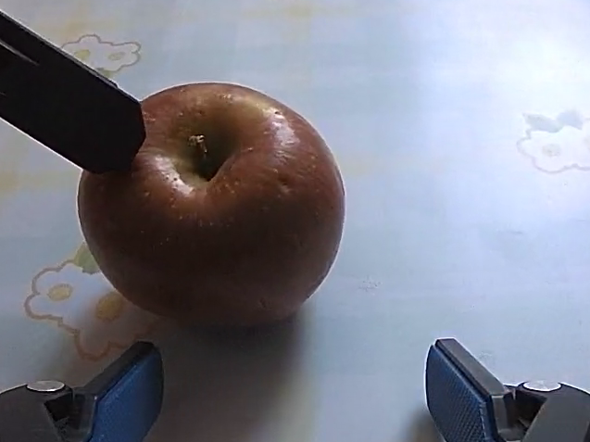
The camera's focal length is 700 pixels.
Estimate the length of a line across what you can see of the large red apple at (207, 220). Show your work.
True size ≈ 5.9 cm
Opposite edges: (138, 306), (296, 113)
Apparent size = sqrt((296 - 138)^2 + (306 - 113)^2) = 249 px
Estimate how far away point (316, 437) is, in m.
0.161
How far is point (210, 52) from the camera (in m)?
0.291
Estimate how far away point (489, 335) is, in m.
0.179
